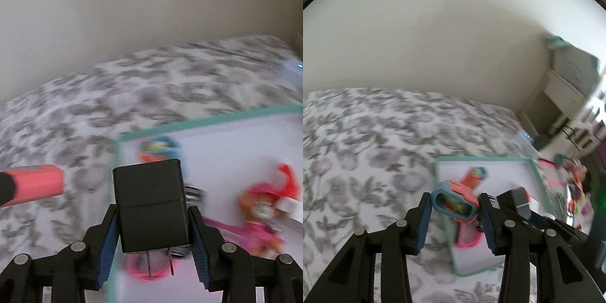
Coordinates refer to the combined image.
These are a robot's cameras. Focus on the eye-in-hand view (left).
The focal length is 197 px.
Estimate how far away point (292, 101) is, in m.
0.247
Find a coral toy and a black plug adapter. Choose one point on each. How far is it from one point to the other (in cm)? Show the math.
Coral toy: pixel (36, 184), depth ≈ 11.4 cm
Black plug adapter: pixel (149, 204), depth ≈ 9.9 cm
Difference across the image ≈ 7.6 cm
Depth difference = 11.4 − 9.9 = 1.5 cm
Distance = √(difference across the image² + depth difference²) = √(7.6² + 1.5²) = 7.7 cm
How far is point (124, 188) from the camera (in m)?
0.105
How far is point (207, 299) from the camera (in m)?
0.152
